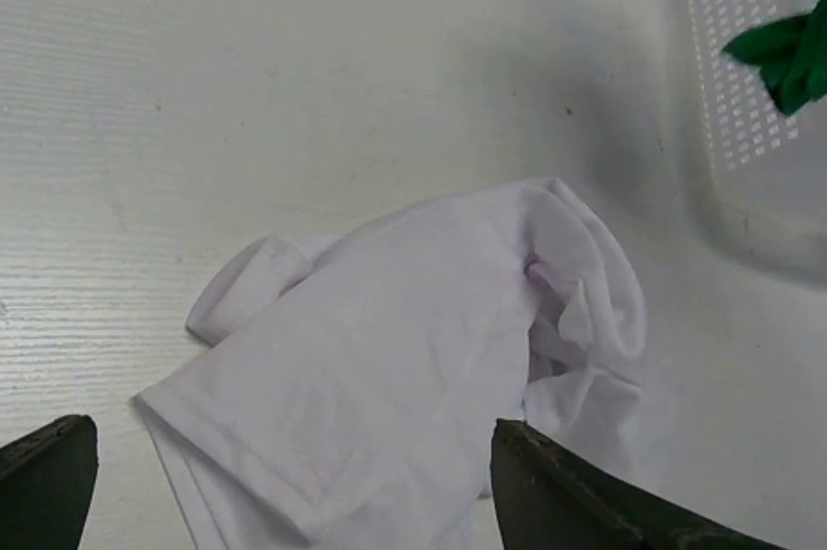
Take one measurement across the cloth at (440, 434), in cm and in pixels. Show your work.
True size ≈ 23.3 cm
Opposite edges: (192, 532), (639, 356)
Apparent size = √((639 − 192)² + (532 − 356)²) = 480 px
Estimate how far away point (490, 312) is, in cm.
36.4
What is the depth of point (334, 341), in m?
0.317
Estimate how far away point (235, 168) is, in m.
0.345
